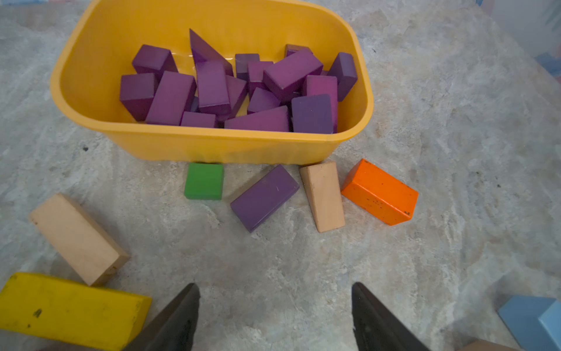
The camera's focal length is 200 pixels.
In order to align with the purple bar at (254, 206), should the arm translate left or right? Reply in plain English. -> For alignment with the purple bar at (254, 206), the direction of travel is left.
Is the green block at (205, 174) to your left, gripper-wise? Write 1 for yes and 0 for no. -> 1
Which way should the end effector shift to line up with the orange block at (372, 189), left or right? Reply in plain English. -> Relative to my fingers, the orange block at (372, 189) is on my right.
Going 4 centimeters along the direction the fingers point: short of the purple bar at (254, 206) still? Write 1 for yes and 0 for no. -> 1
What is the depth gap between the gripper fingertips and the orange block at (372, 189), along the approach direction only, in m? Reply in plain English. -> Depth-wise, along the approach, the orange block at (372, 189) lies in front of the fingers by 0.091 meters.
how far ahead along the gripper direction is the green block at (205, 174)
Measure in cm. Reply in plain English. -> Looking down the gripper's axis, the fingertips are behind the green block at (205, 174) by 9.8 centimeters.
